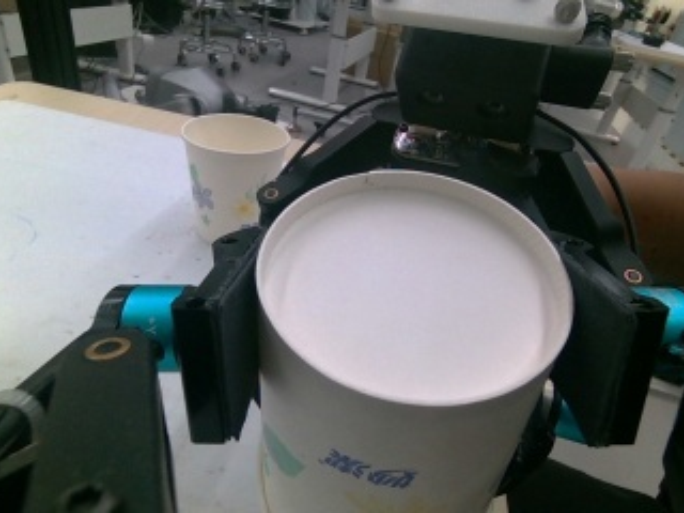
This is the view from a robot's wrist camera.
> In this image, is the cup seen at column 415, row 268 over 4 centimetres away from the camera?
Yes.
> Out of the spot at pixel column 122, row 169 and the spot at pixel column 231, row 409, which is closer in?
The spot at pixel column 231, row 409.
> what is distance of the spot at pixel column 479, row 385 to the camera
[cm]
6.7 centimetres.
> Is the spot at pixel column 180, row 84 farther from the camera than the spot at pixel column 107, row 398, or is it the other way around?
The spot at pixel column 180, row 84.
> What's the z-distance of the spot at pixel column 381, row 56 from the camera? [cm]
313.2 centimetres.
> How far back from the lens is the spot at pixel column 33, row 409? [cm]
6.7 centimetres.
